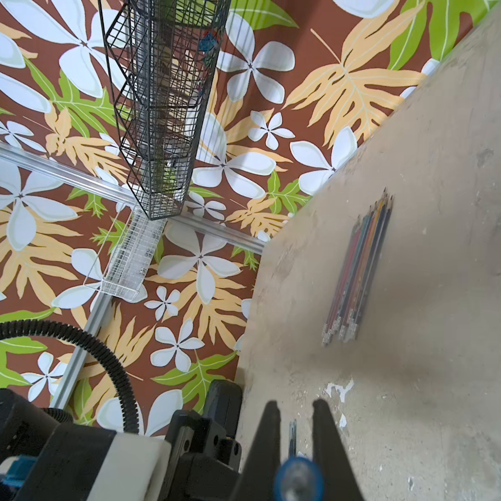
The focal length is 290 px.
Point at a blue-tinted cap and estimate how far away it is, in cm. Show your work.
Location: (298, 485)
Edges: (274, 483), (323, 483)
Size in the image = 323 - 274 = 49 px
Actual size ≈ 1.1 cm
Depth = focal length × actual size / size in the image = 290 × 1.1 / 49 = 6.5 cm
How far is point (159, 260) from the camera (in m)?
0.913
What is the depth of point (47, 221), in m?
0.809
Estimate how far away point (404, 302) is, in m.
0.317
